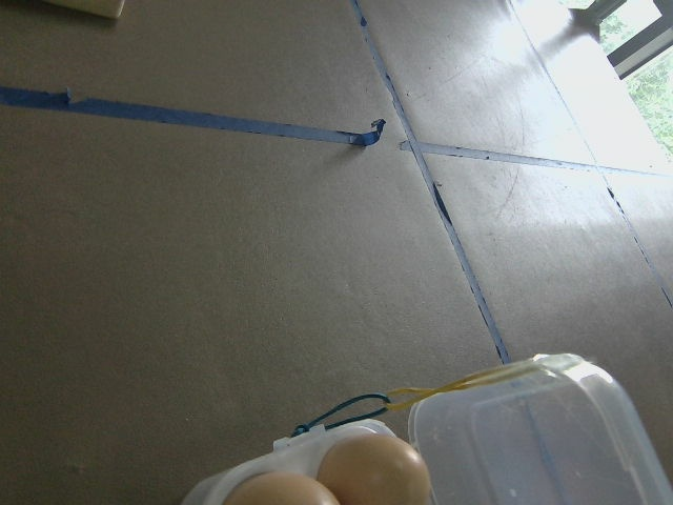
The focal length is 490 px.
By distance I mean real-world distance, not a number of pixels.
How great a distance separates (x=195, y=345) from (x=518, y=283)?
0.30m

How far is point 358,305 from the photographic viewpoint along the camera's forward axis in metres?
0.30

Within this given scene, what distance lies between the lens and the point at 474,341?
1.152ft

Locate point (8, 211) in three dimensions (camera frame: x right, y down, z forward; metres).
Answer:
(-0.136, -0.018, 0.201)

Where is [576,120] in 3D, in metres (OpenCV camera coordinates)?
(0.360, -0.203, 0.734)

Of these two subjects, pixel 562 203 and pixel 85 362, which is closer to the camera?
pixel 85 362

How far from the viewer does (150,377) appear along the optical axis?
20.7 centimetres

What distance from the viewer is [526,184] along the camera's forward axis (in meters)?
0.52

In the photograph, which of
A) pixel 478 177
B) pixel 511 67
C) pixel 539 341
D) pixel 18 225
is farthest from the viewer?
pixel 511 67

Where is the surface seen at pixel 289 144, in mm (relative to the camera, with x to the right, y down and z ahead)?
(-31, -73, 323)

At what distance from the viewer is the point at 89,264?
21.2 centimetres

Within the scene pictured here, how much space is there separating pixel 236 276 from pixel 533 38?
2.433ft

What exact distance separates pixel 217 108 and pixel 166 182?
2.74 inches

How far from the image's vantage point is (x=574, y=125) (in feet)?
2.35

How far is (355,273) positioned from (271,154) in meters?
0.09

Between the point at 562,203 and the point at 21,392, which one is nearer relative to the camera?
the point at 21,392

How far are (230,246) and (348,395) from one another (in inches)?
4.01

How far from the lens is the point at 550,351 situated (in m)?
0.41

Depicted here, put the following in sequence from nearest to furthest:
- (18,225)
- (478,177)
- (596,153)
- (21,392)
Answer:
(21,392) → (18,225) → (478,177) → (596,153)

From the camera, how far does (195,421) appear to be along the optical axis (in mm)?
210

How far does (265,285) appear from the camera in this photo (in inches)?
10.33

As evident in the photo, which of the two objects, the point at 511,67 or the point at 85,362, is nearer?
the point at 85,362

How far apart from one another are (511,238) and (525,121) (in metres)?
0.23
